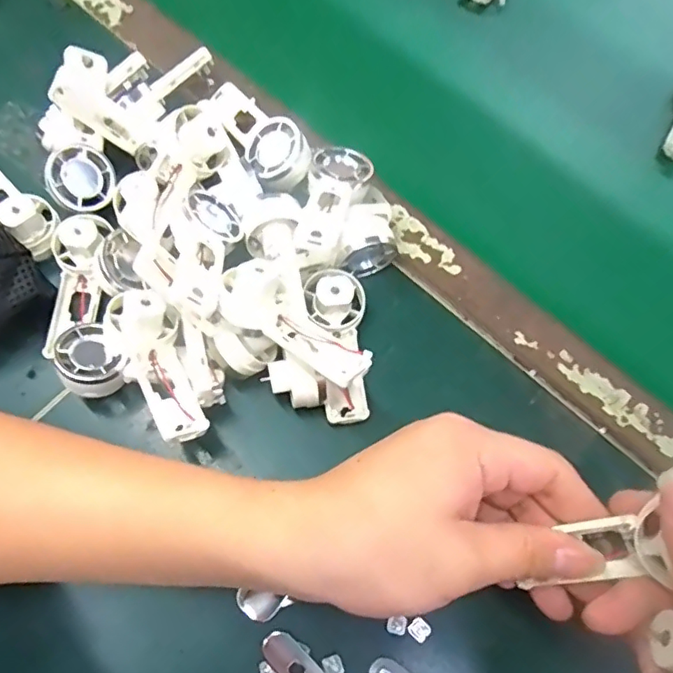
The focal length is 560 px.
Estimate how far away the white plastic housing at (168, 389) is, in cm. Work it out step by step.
Opposite edges: (149, 350), (193, 441)
Actual span ≈ 5.5 cm
Span in pixels = √((193 - 149)² + (441 - 350)²) = 101 px
Depth = focal length · actual span / span in pixels = 560 · 5.5 / 101 = 30.5 cm
